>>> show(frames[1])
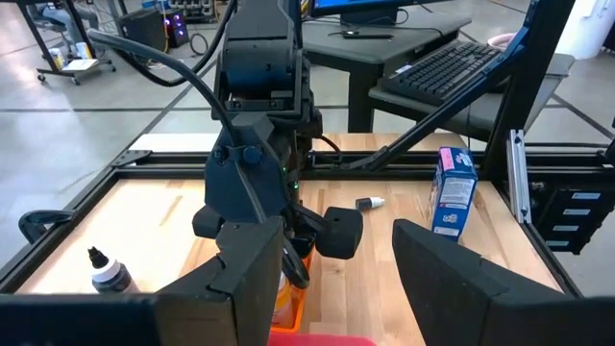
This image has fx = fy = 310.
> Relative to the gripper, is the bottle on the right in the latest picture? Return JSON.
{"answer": false}
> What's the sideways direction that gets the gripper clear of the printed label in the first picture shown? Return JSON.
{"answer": "left"}
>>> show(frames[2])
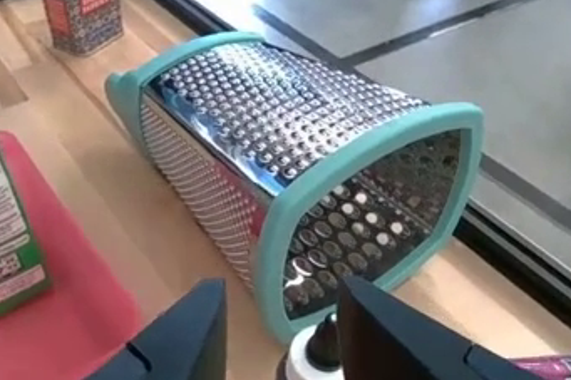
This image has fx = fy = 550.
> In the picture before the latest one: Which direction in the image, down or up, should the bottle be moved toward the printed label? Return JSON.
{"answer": "up"}
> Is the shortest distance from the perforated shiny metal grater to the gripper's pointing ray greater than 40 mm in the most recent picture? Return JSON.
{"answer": false}
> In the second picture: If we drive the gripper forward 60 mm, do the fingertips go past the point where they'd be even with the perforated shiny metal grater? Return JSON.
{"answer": false}
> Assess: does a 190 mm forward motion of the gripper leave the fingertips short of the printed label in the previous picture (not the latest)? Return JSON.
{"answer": true}
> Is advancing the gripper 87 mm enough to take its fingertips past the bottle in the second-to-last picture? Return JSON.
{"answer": false}
